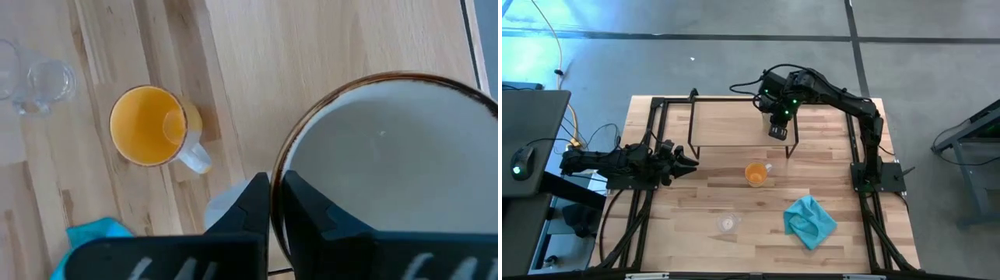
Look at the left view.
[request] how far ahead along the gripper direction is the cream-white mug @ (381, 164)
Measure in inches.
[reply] 0.8 in.
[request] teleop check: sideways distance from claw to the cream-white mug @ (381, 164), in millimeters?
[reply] From here, 56 mm to the right.
